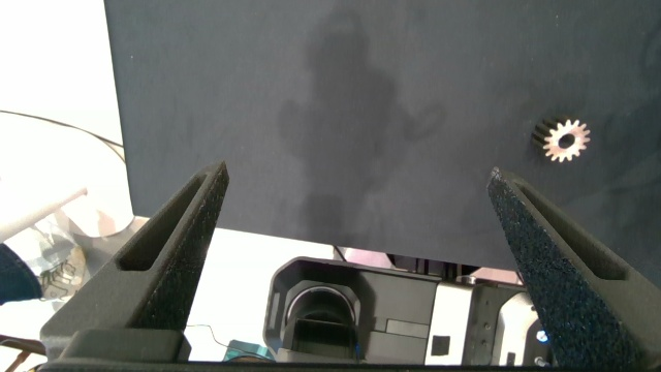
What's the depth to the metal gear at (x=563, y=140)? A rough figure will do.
33cm
